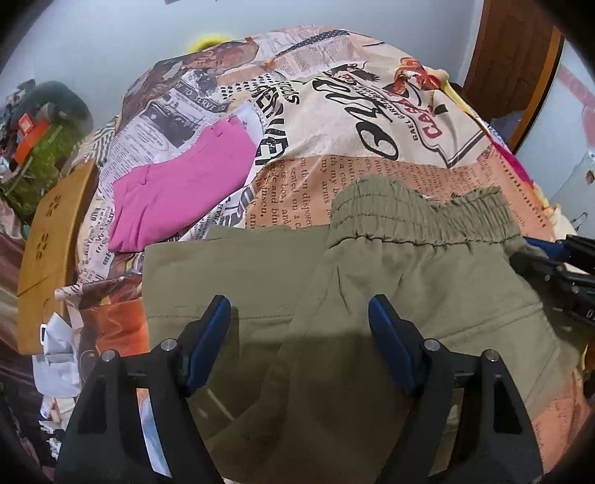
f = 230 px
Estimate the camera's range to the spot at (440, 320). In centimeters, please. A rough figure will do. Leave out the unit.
11
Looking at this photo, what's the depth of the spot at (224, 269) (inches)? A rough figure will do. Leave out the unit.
6
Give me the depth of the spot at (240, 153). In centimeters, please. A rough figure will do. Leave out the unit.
27
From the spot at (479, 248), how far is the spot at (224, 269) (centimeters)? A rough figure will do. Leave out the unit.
19
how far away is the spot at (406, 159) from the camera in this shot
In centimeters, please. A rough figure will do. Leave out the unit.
26
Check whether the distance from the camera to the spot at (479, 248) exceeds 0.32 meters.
no
